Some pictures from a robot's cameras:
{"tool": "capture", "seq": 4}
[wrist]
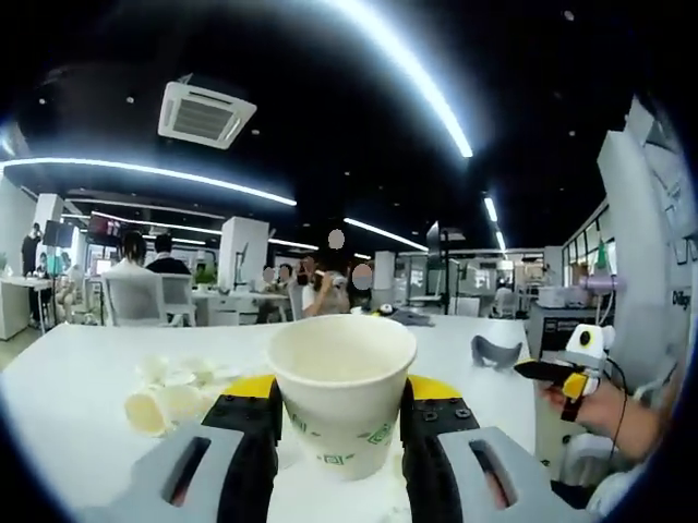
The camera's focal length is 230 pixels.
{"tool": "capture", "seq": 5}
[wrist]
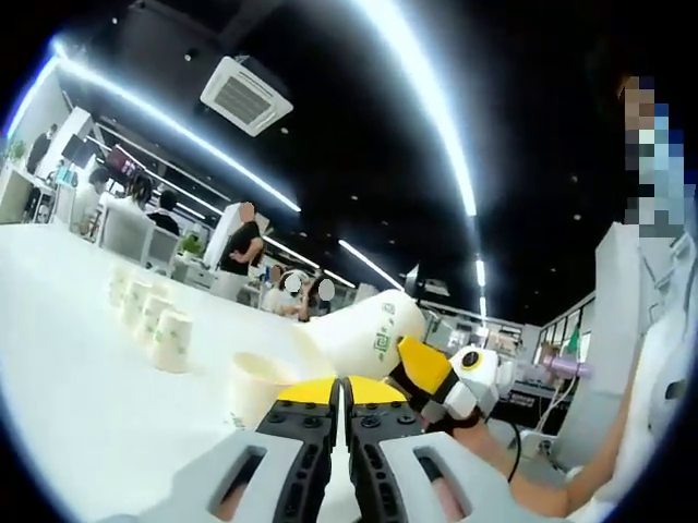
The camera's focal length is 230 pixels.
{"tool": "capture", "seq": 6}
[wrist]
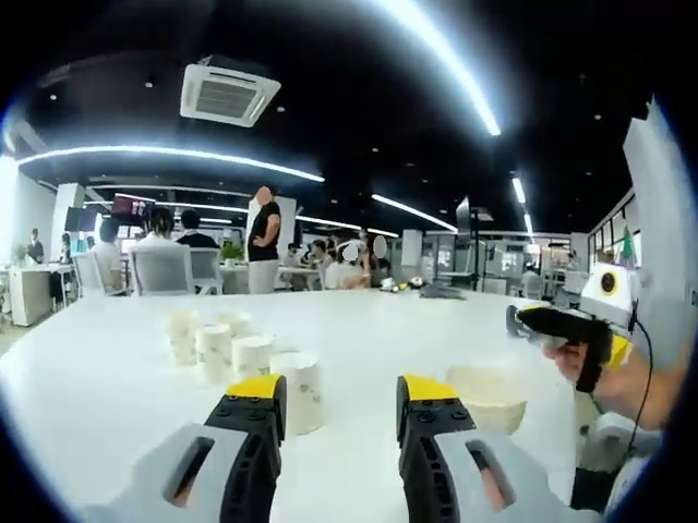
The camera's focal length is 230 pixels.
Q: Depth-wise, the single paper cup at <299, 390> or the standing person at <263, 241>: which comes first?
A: the single paper cup
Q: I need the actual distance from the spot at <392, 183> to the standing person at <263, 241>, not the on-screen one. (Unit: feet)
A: ~10.3 feet
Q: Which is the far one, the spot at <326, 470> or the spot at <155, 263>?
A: the spot at <155, 263>
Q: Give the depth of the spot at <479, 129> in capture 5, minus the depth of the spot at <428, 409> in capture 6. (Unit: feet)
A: 4.7 feet
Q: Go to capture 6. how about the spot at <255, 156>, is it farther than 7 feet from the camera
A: yes
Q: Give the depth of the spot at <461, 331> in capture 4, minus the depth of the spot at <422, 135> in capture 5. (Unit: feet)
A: -2.7 feet
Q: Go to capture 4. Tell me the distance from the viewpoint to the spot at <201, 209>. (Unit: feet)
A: ~14.8 feet
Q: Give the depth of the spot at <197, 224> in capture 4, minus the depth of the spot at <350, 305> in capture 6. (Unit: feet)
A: 12.9 feet
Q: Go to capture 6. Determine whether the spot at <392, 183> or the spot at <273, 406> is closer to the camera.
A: the spot at <273, 406>
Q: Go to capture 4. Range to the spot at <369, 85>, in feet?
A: ~5.1 feet
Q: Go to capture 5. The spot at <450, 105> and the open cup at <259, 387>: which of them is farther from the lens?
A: the spot at <450, 105>
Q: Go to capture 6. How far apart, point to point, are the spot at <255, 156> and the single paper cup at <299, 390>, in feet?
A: ~12.8 feet
